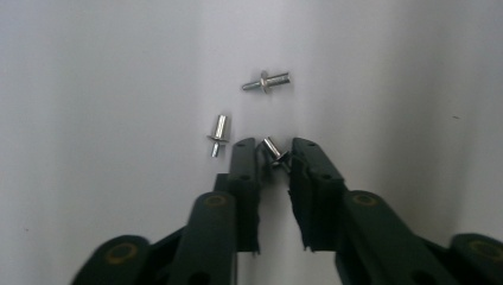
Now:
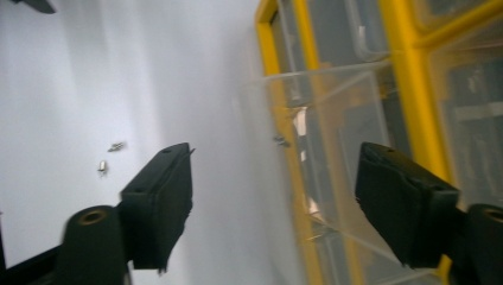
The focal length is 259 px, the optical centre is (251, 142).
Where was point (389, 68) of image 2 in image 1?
out of view
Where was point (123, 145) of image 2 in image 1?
[286, 81]
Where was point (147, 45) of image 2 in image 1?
out of view
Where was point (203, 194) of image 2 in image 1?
hidden
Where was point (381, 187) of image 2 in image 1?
on the gripper
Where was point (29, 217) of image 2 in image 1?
[41, 206]
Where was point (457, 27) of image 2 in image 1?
out of view
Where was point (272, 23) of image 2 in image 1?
out of view
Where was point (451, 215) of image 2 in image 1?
on the gripper
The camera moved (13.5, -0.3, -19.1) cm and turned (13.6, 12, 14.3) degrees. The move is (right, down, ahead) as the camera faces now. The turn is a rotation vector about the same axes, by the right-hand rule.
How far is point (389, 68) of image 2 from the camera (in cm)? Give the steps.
In image 1: out of view, so can't triangulate
Estimated depth ≈ 14.4 cm
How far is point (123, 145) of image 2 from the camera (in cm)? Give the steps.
In image 1: (286, 81)
Lens distortion: small
With the camera's turn undone = (286, 81) rotated by (-13.6, -12, -14.3) degrees = (223, 143)
Parallax in x = 223 - 123 = 100 px
Pixels from centre = 223 - 251 = -28 px
Depth = (focal length * move right - pixels from centre * move ahead) / parallax = (259 * 13.5 - (-28) * (-19.1)) / 100 = (3496.5 - 534.8) / 100 = 2961.7 / 100 = 29.6 cm
